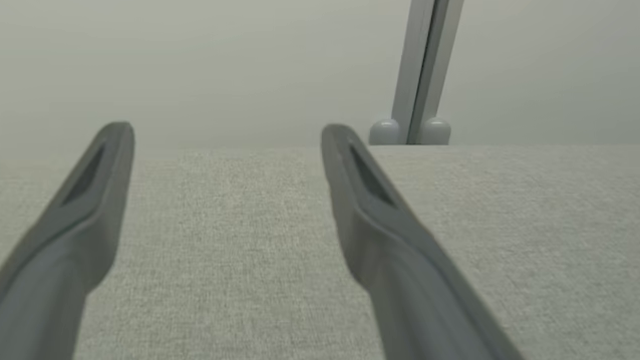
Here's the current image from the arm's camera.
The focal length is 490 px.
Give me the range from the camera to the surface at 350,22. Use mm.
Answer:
I'd estimate 611 millimetres.
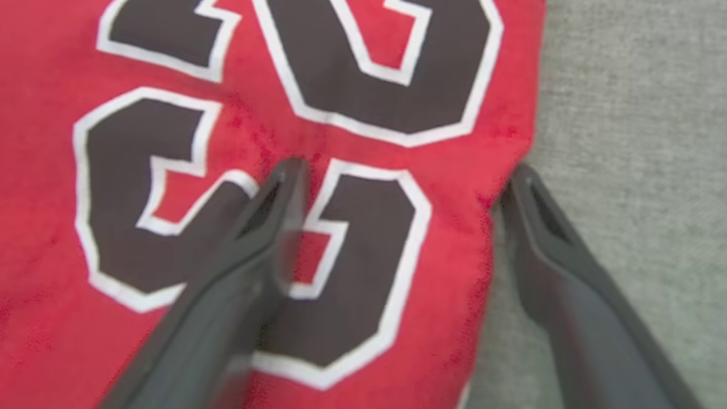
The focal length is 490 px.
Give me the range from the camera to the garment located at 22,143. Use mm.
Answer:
I'd estimate 111 millimetres.
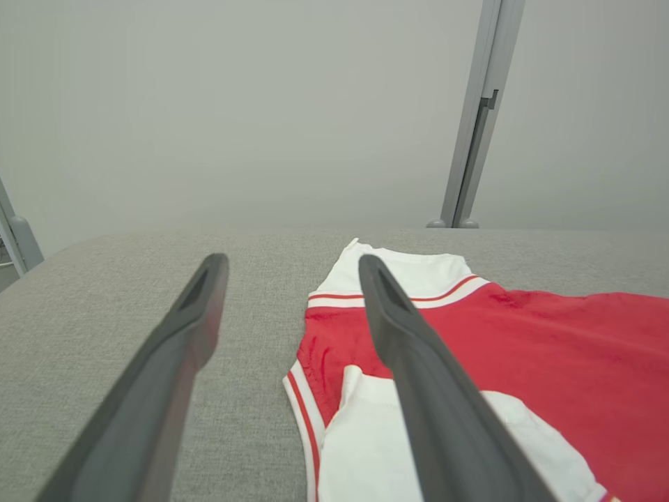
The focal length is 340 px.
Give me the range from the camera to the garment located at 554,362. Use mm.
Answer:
I'd estimate 258 millimetres.
